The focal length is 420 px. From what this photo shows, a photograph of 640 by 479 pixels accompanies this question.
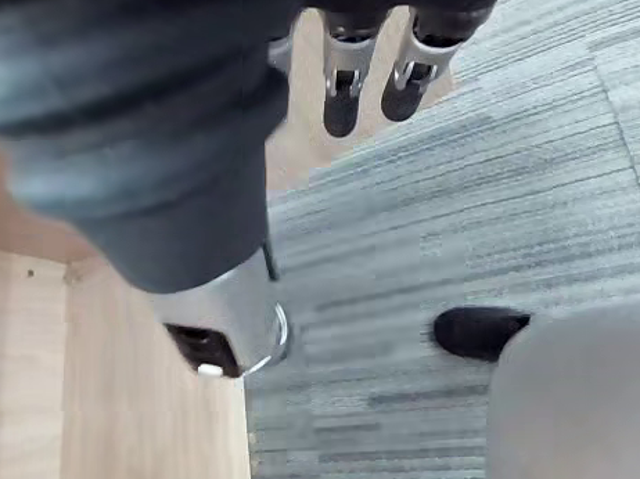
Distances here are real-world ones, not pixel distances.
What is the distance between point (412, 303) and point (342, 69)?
0.51m

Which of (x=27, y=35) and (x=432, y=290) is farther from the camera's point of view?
(x=432, y=290)

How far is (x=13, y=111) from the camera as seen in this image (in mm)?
73

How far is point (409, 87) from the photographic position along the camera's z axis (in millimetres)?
176

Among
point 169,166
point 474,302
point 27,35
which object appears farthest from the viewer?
point 474,302

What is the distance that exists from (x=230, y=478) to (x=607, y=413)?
553mm

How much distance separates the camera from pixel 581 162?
0.57 m

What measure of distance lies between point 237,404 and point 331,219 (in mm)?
334

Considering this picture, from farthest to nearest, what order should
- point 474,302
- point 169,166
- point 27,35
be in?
point 474,302 > point 169,166 > point 27,35

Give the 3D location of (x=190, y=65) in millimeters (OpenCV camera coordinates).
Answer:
(-24, -32, 74)

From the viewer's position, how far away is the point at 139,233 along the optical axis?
0.10m

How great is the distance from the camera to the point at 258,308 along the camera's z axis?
16.3 cm

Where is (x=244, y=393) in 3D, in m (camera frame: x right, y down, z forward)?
(-0.124, 0.253, 0.680)

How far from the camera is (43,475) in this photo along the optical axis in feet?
2.09

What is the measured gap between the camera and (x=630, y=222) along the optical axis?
1.759 feet

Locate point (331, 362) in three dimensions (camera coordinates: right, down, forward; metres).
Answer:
(0.016, 0.185, 0.638)

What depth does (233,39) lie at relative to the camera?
73 mm

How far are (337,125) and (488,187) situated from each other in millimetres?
450

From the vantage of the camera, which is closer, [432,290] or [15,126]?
[15,126]

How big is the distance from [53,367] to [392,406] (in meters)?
0.57

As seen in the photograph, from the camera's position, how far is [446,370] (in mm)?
578

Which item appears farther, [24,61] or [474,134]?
[474,134]
